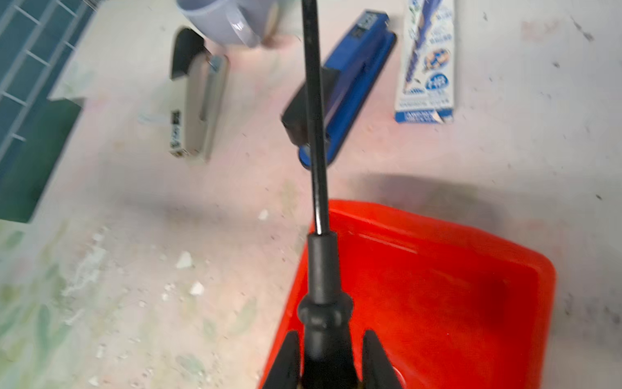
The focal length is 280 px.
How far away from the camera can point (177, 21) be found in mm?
477

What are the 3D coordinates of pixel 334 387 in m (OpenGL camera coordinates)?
(0.006, -0.045, -0.071)

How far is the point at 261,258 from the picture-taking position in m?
0.27

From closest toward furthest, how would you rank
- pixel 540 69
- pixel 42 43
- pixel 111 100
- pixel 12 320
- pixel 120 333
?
1. pixel 540 69
2. pixel 120 333
3. pixel 12 320
4. pixel 111 100
5. pixel 42 43

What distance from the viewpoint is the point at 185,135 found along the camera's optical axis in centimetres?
31.2

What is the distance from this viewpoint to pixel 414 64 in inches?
9.59

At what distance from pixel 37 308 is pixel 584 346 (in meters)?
0.56

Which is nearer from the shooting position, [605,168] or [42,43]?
[605,168]

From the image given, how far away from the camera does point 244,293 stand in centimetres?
26.1

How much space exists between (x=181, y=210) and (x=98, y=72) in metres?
0.39

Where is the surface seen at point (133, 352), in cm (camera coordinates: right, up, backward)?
(-17.7, -14.8, -29.4)

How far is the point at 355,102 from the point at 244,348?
0.750 ft

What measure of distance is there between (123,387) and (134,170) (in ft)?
0.78

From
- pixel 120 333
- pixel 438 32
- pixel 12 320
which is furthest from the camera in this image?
pixel 12 320

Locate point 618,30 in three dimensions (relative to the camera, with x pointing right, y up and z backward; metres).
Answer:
(0.241, 0.121, -0.198)

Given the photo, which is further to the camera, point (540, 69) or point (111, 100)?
point (111, 100)

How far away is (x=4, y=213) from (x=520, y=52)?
0.69m

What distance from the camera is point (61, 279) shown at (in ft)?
1.24

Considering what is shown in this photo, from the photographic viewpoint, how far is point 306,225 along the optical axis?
256 mm

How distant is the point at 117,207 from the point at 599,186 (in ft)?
1.61

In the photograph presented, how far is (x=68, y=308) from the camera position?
35.4 centimetres

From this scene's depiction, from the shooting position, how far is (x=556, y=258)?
0.17m

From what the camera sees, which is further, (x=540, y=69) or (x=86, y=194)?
(x=86, y=194)
